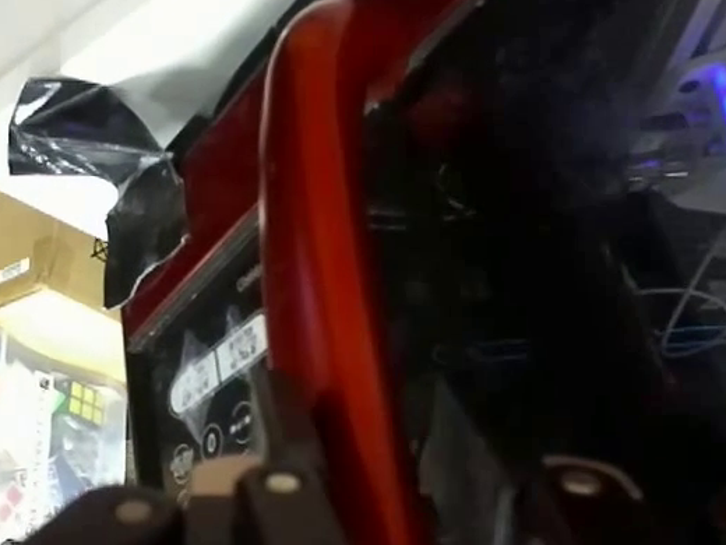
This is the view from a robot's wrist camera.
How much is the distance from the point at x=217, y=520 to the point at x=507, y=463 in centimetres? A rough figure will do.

about 4 cm

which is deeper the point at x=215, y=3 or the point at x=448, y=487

the point at x=215, y=3

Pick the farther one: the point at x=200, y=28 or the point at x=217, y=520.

the point at x=200, y=28

